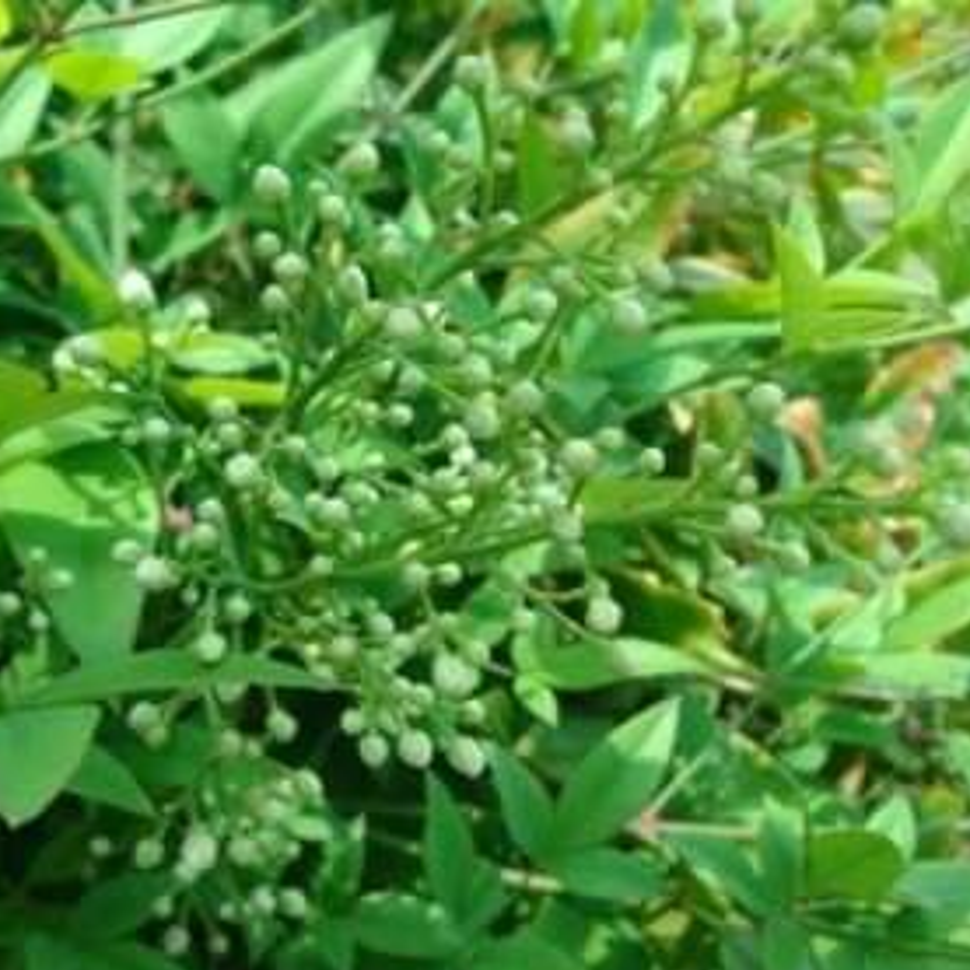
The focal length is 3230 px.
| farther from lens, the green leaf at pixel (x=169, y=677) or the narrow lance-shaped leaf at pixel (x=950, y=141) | the narrow lance-shaped leaf |
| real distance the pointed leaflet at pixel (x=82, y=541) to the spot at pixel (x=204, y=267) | 6.7 inches |
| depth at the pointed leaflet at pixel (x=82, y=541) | 26.6 inches |
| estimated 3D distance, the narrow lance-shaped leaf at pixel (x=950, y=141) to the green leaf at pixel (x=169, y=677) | 8.5 inches |
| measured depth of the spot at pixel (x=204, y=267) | 32.6 inches |
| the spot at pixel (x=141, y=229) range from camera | 31.6 inches |
